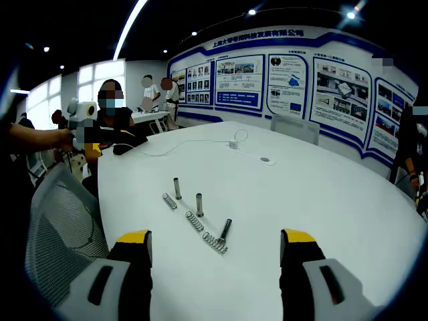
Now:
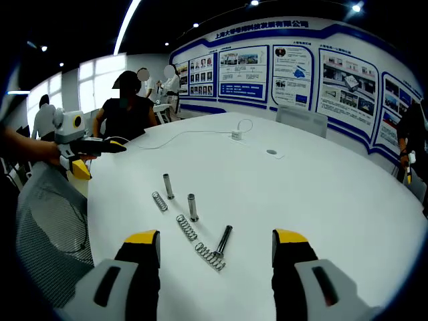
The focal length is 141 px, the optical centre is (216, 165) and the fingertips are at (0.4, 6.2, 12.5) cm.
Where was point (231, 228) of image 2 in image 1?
[231, 221]
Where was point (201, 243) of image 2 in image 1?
[207, 233]
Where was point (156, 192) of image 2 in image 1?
[165, 193]
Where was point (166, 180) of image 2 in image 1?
[176, 183]
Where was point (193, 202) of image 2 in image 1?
[200, 200]
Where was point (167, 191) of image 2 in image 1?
[176, 193]
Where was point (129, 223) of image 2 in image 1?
[141, 220]
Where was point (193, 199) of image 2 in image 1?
[200, 198]
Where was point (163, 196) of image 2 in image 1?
[172, 197]
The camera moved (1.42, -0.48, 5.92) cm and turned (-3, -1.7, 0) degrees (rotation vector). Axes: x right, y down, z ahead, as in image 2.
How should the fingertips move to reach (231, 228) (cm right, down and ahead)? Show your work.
Same point in image 1: (231, 221)
Lens distortion: too large to triangulate
Depth by eye ≈ 21.7 cm
Right of the camera ≈ 2.5 cm
Down from the camera ≈ 10.4 cm
Offset = (right, down, depth) − fingertips = (2.5, 10.4, 21.7) − (0.4, 6.2, 12.5) = (2.1, 4.2, 9.2) cm
If I closed now, would that point be between the fingertips? no
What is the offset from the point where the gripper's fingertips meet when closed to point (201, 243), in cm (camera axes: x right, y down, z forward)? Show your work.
Same point in image 1: (207, 233)
Lens distortion: too large to triangulate
Depth by eye ≈ 19.1 cm
Right of the camera ≈ -2.3 cm
Down from the camera ≈ 11.9 cm
Offset = (right, down, depth) − fingertips = (-2.3, 11.9, 19.1) − (0.4, 6.2, 12.5) = (-2.7, 5.7, 6.6) cm
If I closed now, would that point be between the fingertips? no
